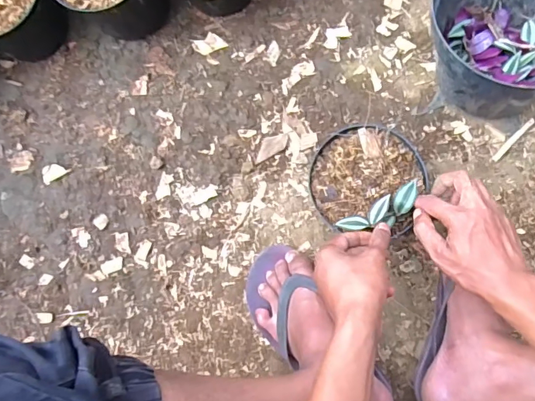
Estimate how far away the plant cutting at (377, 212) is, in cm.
54.5
